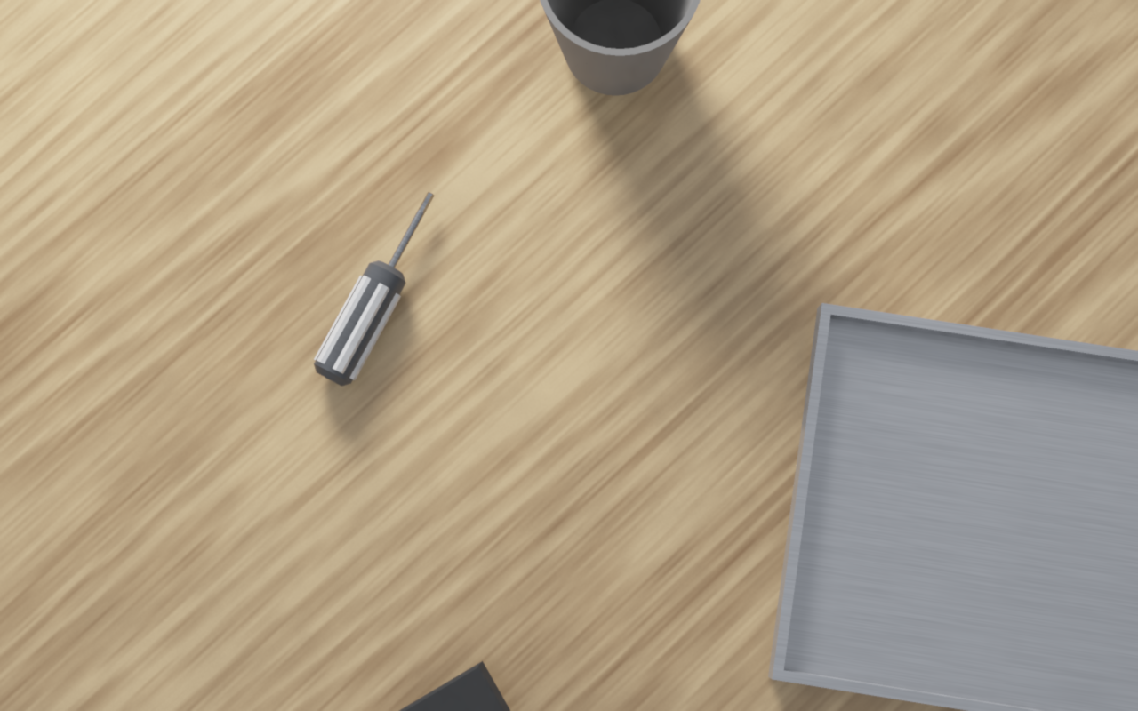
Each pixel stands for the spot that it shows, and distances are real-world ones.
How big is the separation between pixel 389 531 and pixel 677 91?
25.5 cm

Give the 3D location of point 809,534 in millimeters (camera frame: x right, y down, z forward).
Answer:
(112, 83, 648)

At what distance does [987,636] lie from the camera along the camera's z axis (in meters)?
0.641

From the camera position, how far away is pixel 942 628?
642 mm

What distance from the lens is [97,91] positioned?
68.5 centimetres

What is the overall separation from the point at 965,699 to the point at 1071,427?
13.6 cm

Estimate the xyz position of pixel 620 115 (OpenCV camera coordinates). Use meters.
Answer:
(0.025, -0.117, 0.681)

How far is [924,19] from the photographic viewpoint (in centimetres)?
68.6

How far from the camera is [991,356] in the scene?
2.163 ft

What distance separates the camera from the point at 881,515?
0.649m

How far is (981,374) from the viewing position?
0.658 metres

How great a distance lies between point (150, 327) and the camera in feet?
2.192

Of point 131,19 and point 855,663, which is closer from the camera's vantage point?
point 855,663

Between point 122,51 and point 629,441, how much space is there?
1.034ft

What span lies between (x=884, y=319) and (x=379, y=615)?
27.3cm

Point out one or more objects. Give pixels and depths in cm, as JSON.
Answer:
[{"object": "screwdriver", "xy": [364, 314], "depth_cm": 64.7}]

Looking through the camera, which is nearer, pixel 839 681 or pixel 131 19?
pixel 839 681
